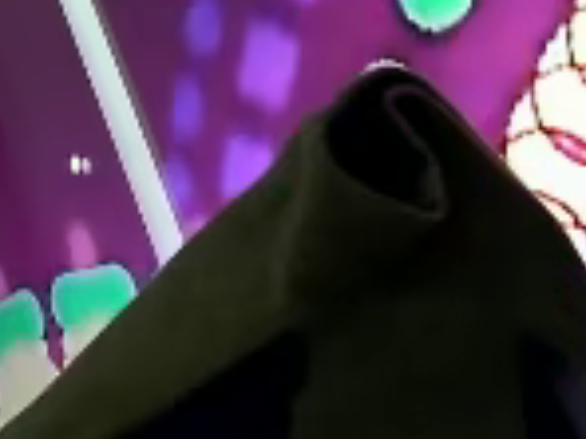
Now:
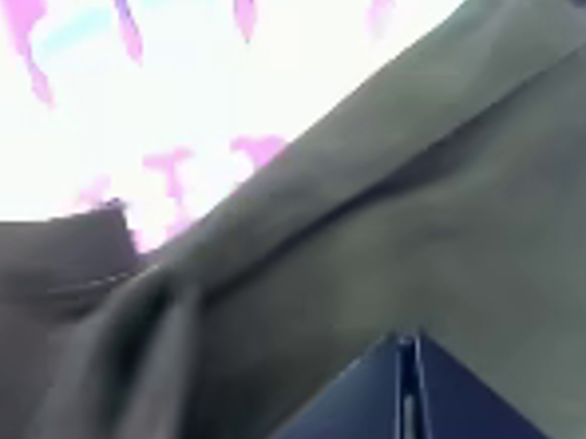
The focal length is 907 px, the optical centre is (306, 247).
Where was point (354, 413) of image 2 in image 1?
on the gripper
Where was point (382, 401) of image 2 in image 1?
on the gripper
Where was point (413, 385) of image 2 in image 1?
on the gripper
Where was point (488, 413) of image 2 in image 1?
on the gripper
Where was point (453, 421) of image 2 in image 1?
on the gripper
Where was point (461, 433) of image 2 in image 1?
on the gripper
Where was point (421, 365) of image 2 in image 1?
on the gripper
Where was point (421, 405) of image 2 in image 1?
on the gripper
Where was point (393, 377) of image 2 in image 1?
on the gripper
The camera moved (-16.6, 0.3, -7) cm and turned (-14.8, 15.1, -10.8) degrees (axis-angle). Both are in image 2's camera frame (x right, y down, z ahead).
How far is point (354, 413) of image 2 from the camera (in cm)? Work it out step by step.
In image 1: it moves with the camera, so can't triangulate
Estimated depth: about 12.8 cm
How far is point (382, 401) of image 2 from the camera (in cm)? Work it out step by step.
In image 1: it moves with the camera, so can't triangulate
Estimated depth: about 13.3 cm
